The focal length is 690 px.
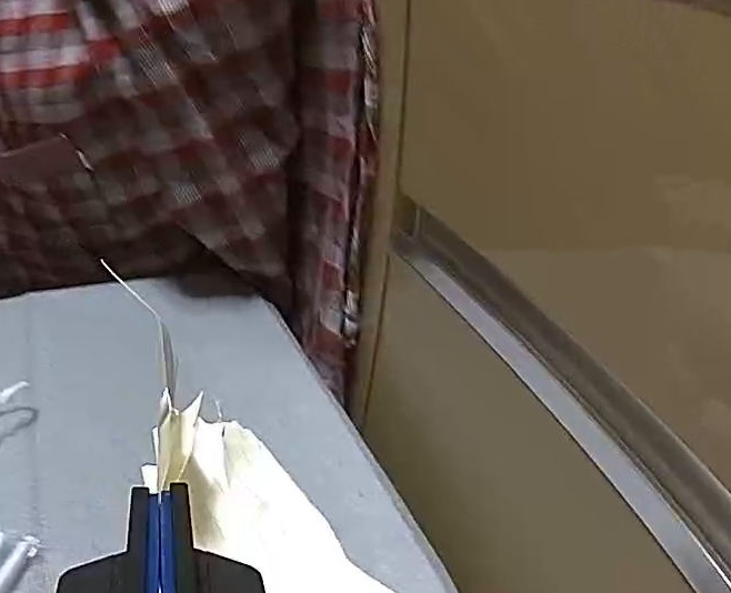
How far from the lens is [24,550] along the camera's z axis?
29.8 cm

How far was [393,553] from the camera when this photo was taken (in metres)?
0.341

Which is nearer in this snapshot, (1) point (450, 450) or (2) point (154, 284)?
(1) point (450, 450)

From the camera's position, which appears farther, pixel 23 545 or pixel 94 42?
pixel 94 42

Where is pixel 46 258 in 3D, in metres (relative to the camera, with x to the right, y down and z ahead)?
(-0.308, -0.041, 0.615)

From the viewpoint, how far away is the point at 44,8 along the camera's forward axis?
0.472 m

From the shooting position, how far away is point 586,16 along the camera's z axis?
9.45 inches

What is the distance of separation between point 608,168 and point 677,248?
43 mm

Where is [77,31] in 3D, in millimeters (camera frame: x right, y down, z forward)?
(-209, -210, 467)

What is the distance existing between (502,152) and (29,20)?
0.400 metres

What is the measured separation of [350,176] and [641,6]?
26.8 cm

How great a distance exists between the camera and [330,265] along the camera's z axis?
0.509 metres

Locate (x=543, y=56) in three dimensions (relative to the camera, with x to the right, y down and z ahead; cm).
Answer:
(8.0, -9.9, 27.0)

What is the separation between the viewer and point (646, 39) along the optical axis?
0.215m

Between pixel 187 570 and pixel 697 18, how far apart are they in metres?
0.213

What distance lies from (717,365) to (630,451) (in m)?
0.056

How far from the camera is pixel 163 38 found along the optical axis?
1.353 ft

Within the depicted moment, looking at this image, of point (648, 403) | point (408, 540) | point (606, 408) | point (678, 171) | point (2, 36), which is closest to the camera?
point (678, 171)

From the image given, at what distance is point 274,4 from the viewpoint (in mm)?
428

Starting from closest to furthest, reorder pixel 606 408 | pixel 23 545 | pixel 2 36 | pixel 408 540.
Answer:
1. pixel 606 408
2. pixel 23 545
3. pixel 408 540
4. pixel 2 36

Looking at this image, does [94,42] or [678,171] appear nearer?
[678,171]

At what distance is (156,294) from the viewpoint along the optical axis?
1.816 feet

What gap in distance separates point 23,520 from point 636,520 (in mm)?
301
